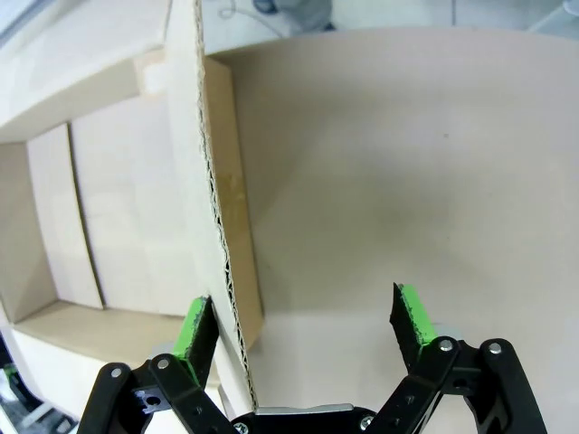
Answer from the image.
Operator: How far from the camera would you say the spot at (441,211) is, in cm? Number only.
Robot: 26.1
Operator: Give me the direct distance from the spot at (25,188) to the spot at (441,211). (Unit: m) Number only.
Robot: 0.527
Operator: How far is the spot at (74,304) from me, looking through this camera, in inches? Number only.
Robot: 15.9
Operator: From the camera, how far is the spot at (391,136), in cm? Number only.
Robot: 25.9
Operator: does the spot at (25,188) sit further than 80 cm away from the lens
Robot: no
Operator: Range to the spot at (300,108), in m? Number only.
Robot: 0.273
